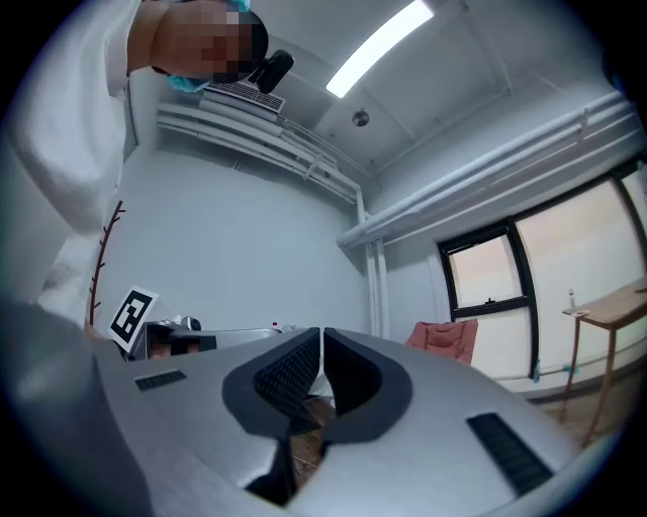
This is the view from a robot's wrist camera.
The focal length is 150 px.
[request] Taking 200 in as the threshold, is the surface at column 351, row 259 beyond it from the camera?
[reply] no
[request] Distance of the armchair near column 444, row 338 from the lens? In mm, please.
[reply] about 1011 mm
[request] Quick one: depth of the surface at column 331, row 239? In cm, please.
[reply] about 213.0 cm
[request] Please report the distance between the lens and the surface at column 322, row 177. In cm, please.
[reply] about 191.0 cm
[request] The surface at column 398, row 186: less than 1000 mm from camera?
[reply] no
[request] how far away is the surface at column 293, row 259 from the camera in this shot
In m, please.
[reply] about 1.688 m
